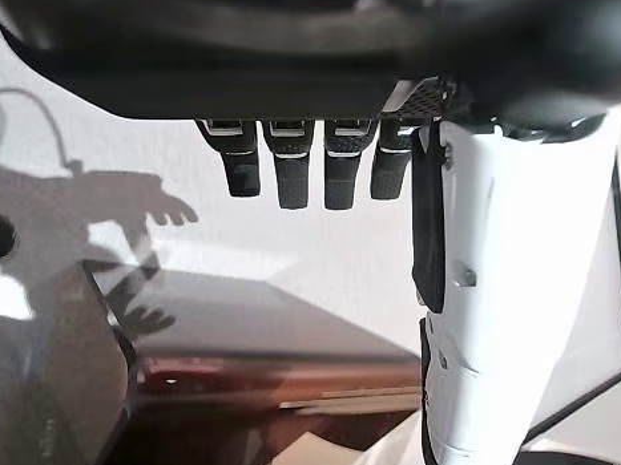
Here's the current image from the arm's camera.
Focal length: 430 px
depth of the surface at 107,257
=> Somewhere near 22.9 inches.
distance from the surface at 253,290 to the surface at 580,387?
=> That's roughly 49.1 inches.
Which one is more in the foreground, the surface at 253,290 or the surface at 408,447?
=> the surface at 253,290
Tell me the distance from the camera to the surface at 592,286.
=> 55.9 inches.
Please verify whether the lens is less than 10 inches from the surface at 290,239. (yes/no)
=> no
